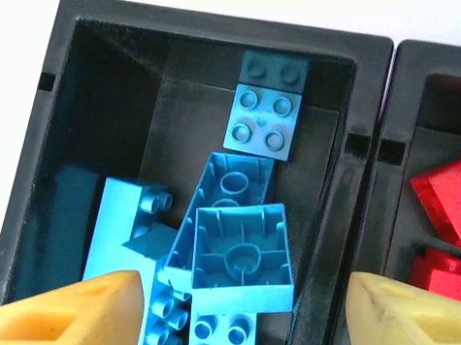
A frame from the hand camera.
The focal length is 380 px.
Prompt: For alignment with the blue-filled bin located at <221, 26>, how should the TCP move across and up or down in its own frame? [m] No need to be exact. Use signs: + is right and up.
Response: (-0.01, 0.05)

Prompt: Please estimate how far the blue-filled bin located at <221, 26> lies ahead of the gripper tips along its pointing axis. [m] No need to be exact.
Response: 0.06

